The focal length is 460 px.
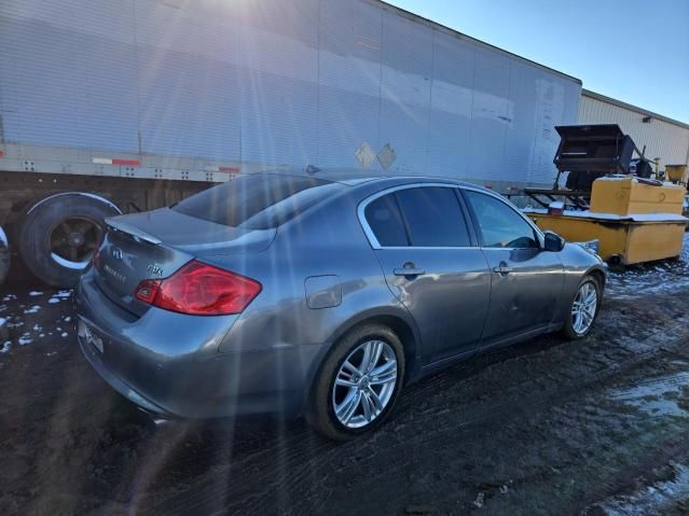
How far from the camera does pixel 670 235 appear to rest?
8.78 meters

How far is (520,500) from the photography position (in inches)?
90.2

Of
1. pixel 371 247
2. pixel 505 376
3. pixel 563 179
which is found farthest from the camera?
pixel 563 179

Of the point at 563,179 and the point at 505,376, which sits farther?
the point at 563,179

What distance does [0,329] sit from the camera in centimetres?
372

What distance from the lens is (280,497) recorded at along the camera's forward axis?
2235mm

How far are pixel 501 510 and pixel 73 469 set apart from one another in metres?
2.13

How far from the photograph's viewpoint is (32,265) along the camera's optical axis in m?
4.99

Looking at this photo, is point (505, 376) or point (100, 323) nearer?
point (100, 323)

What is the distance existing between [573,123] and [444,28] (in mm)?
5878

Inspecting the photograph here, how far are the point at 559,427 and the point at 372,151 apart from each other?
5445 millimetres

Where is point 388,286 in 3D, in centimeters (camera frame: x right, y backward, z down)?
(26, -266, 16)

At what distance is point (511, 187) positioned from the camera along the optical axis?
10.7 metres

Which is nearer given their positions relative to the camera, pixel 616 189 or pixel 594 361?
pixel 594 361

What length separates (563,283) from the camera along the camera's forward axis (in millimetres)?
4076

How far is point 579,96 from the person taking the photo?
1241 cm

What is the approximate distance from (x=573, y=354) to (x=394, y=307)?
2418 mm

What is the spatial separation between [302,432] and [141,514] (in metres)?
0.96

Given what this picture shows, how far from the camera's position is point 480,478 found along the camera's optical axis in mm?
2427

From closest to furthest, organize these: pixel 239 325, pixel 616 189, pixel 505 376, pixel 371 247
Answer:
pixel 239 325 < pixel 371 247 < pixel 505 376 < pixel 616 189

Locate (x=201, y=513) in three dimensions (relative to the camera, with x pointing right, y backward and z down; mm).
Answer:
(-656, -2100, 1168)

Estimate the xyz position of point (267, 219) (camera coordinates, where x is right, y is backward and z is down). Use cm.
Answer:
(-43, -255, -22)

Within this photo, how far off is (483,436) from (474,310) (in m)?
0.83
